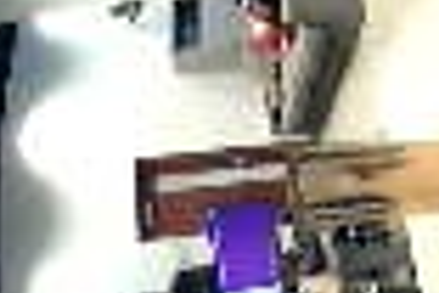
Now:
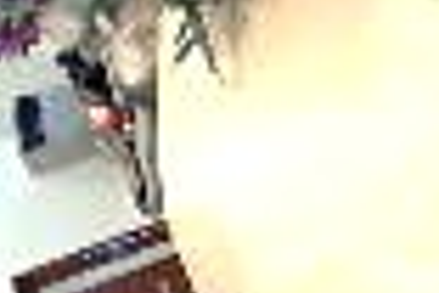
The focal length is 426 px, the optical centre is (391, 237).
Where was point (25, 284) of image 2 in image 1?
[146, 168]
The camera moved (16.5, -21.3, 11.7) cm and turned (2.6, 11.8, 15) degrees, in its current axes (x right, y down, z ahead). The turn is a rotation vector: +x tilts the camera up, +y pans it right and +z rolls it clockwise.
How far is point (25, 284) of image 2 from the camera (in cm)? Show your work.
Match in image 1: (146, 168)
Lens distortion: too large to triangulate
Estimated depth ~ 332.5 cm
